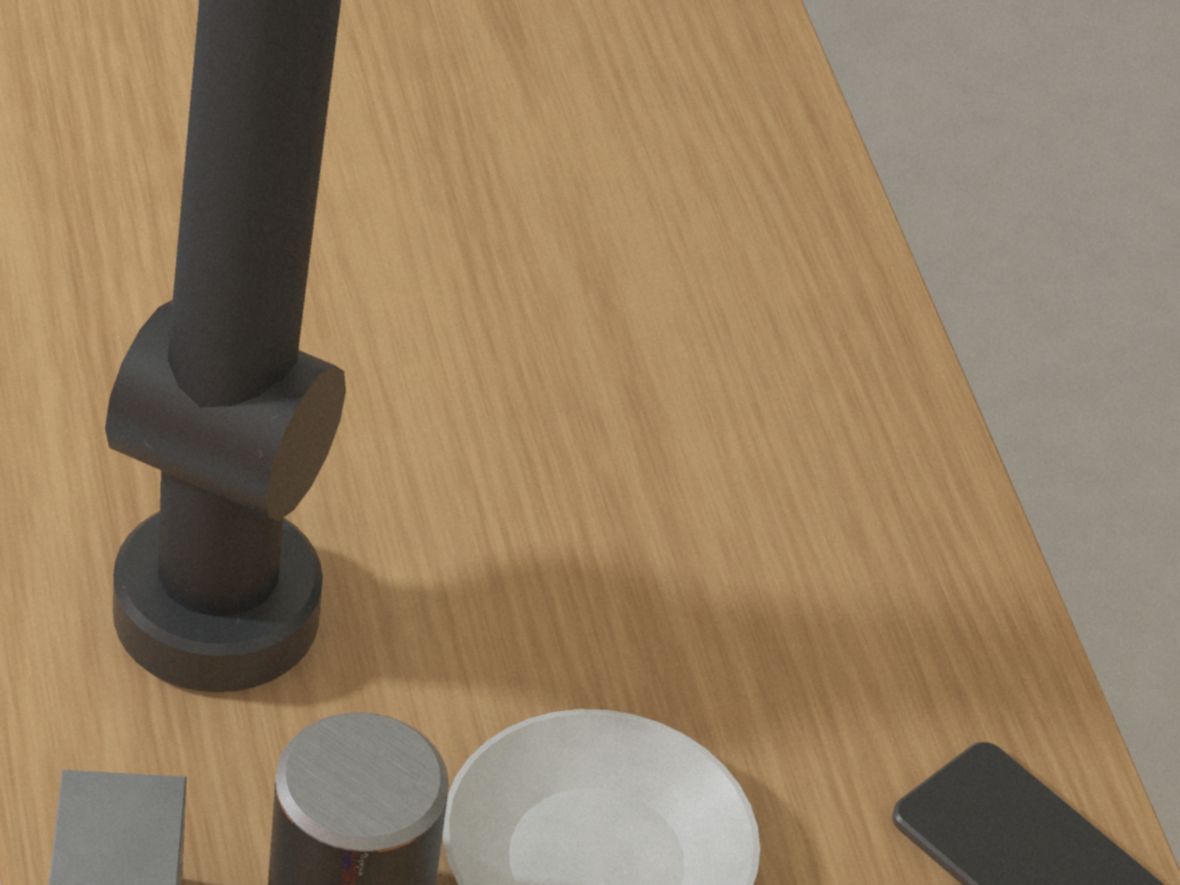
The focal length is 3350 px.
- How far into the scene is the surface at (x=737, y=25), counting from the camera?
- around 1.98 metres
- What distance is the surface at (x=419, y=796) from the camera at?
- around 1.42 metres
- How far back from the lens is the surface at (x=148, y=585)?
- around 1.58 metres
